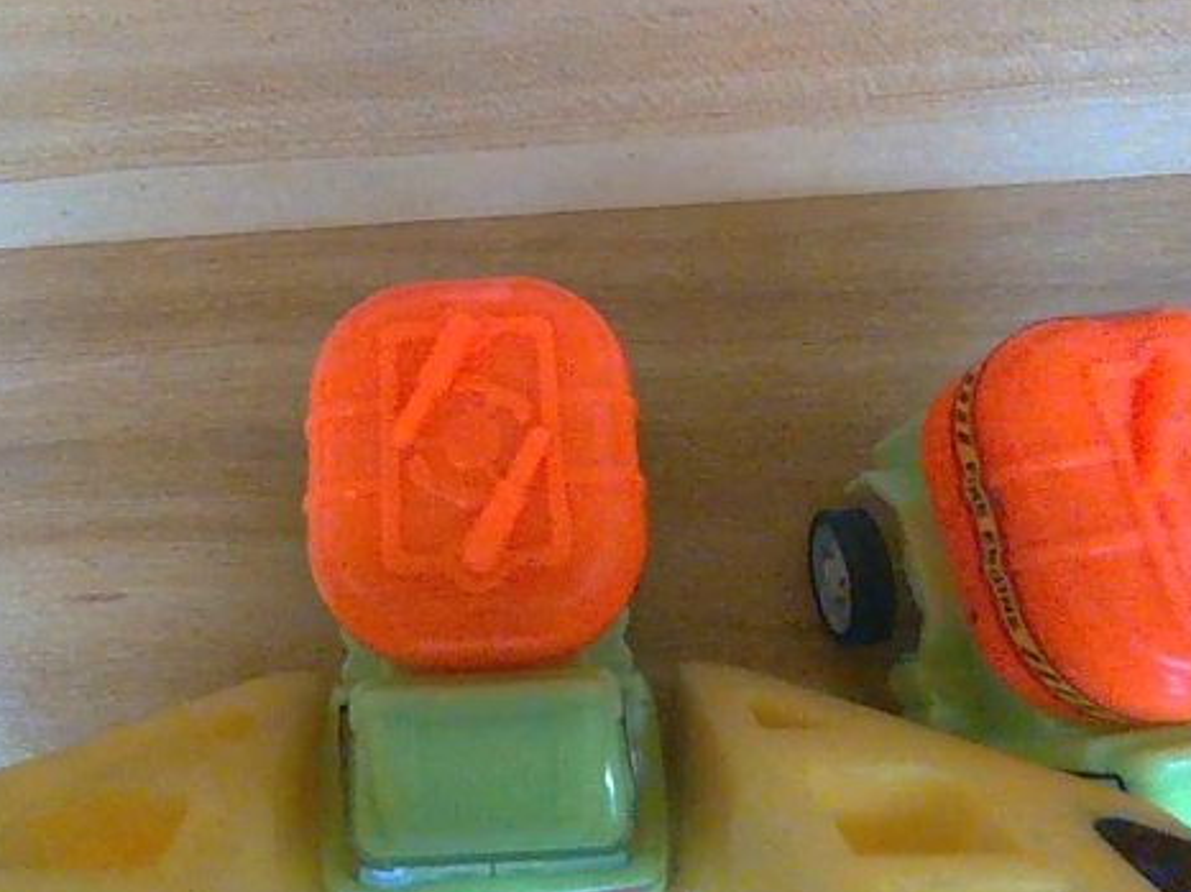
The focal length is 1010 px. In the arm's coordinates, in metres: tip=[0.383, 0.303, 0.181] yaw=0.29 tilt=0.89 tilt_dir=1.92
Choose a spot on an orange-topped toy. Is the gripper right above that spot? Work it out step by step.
Orange-topped toy: pixel (479, 492)
Where the gripper would land: (497, 720)
Gap right in the image ~ 0.002 m
Gap up in the image ~ 0.013 m
Image right, in the arm's axes = (cos(yaw), sin(yaw)) = (cos(0.29), sin(0.29)) = (0.958, 0.286)
Image up, in the arm's axes = (-sin(yaw), cos(yaw)) = (-0.286, 0.958)
Move = gap right * image right + gap up * image up = 0.002 * (0.958, 0.286) + 0.013 * (-0.286, 0.958) = (-0.002, 0.013) m
Target = tip + move = (0.383, 0.303) + (-0.002, 0.013) = (0.381, 0.316) m
Distance to move = sqrt((-0.002)**2 + 0.013**2) = 0.013 m
Lined up (within 0.02 m)? 0.013 < 0.02, so yes
